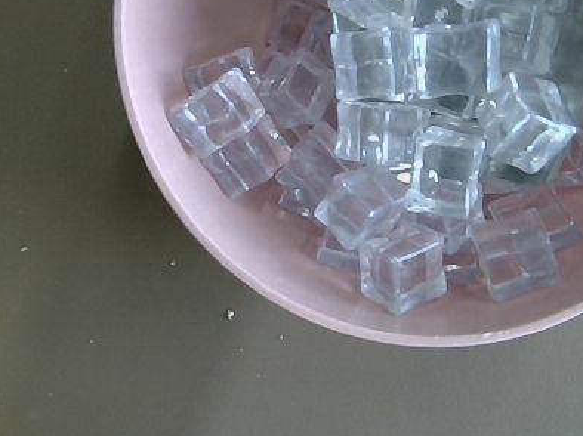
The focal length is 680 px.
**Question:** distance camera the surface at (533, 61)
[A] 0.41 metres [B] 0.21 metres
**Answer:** B

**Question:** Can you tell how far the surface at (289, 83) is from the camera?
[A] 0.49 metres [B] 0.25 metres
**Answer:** B

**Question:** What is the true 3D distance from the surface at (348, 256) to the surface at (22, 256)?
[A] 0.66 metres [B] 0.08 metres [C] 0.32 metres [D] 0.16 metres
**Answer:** D

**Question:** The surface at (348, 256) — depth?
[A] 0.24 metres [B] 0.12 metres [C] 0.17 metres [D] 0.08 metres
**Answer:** A

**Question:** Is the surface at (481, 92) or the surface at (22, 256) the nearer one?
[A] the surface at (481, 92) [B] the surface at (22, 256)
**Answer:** A

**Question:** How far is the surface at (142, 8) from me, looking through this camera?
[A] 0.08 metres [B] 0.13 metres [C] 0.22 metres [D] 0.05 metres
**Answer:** C

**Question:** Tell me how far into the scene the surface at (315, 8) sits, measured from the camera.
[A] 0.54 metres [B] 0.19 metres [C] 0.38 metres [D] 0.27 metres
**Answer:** D

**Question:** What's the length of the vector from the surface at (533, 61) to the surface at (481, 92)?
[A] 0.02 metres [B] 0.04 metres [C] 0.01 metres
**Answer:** A

